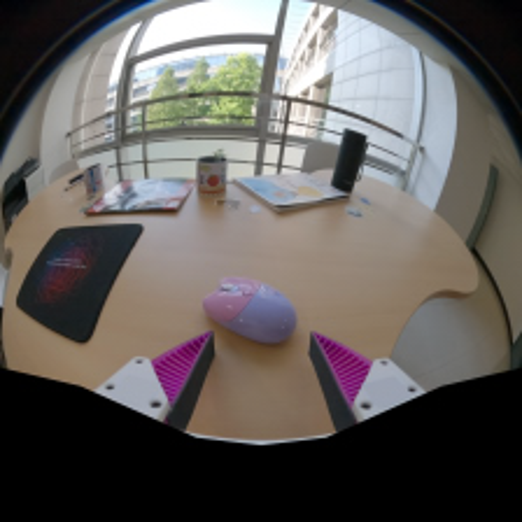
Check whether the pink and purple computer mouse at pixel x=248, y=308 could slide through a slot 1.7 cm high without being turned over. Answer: No.
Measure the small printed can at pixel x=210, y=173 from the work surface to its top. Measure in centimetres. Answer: 8.2 cm.
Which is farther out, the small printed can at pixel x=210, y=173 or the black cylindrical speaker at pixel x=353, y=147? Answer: The black cylindrical speaker.
